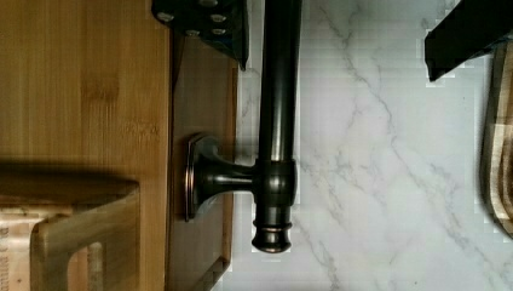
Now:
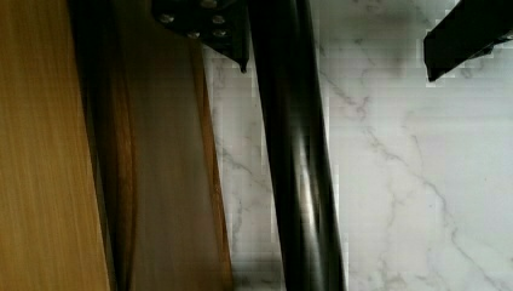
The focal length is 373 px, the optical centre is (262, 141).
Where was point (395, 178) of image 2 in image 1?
[358, 94]
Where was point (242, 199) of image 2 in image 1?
[250, 94]
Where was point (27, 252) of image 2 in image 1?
[128, 49]
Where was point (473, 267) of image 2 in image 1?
[402, 165]
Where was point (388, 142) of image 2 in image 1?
[359, 67]
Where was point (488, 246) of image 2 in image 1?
[415, 152]
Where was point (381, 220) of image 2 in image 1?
[344, 122]
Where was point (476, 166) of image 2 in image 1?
[418, 94]
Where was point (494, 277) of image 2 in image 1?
[416, 175]
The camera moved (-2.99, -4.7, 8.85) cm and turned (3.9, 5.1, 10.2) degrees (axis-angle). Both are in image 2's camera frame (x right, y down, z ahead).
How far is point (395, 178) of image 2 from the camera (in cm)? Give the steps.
In image 1: (358, 94)
Lens distortion: small
With the camera's turn undone = (358, 94) rotated by (-3.9, -5.1, -10.2) degrees = (316, 107)
Parallax in x = 316 - 395 = -79 px
Pixels from centre = 316 - 262 = 54 px
Depth = (focal length * move right - pixels from centre * move ahead) / parallax = (373 * (-2.99) - 54 * 8.85) / (-79) = (-1115.27 - 477.9) / (-79) = -1593.17 / (-79) = 20.2 cm
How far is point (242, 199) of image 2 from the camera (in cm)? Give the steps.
In image 1: (250, 94)
Lens distortion: small
With the camera's turn undone = (250, 94) rotated by (-3.9, -5.1, -10.2) degrees = (211, 125)
Parallax in y = 125 - 199 = -74 px
Pixels from centre = 125 - 141 = -16 px
Depth = (focal length * move down - pixels from centre * move ahead) / parallax = (373 * (-4.7) - (-16) * 8.85) / (-74) = (-1753.1 - (-141.6)) / (-74) = -1611.5 / (-74) = 21.8 cm
